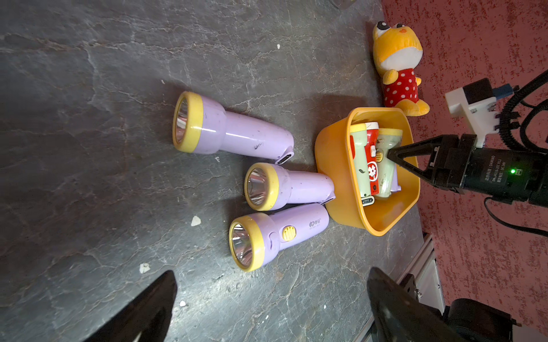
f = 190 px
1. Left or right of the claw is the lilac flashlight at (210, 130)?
left
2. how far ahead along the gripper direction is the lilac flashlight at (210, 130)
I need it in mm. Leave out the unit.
84
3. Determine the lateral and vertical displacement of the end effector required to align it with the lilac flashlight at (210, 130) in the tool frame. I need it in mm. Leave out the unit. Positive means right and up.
-48, 46
